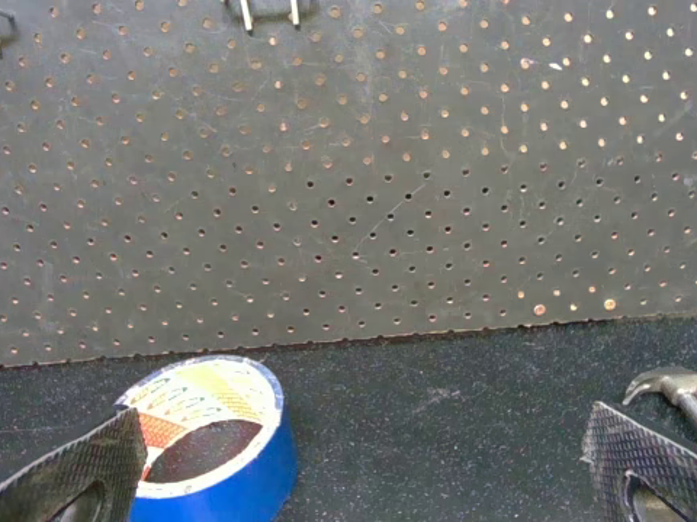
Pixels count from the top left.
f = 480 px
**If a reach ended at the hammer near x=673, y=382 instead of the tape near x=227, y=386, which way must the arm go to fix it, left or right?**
left

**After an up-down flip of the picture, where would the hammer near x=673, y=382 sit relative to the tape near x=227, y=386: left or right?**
right

